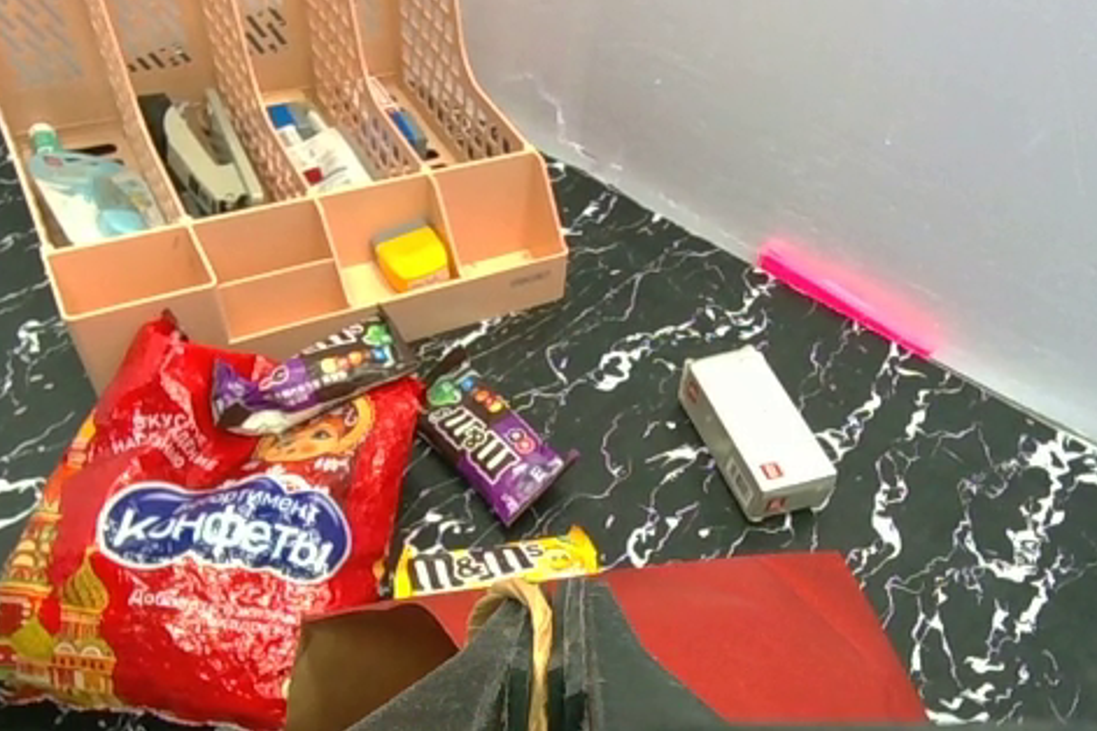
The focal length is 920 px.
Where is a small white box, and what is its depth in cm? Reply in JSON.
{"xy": [772, 459], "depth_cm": 56.8}
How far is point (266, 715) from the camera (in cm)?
42.5
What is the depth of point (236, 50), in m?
0.643
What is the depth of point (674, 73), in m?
0.718
